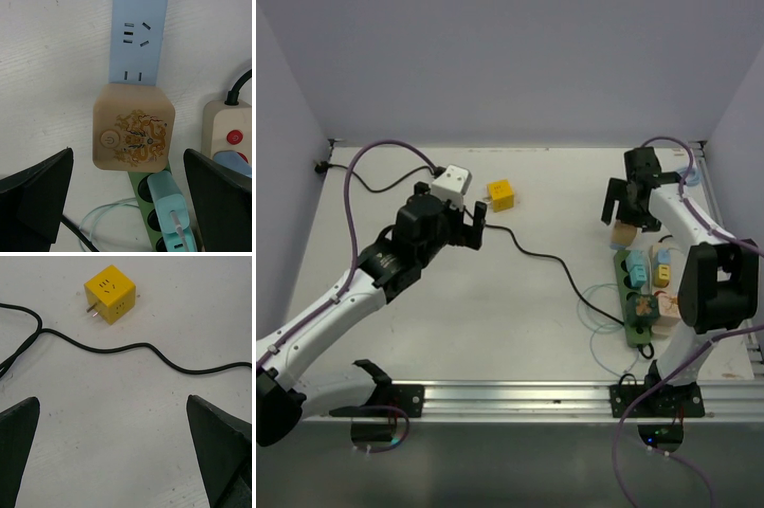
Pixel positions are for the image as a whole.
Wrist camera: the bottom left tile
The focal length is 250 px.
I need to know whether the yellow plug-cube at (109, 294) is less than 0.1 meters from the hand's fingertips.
no
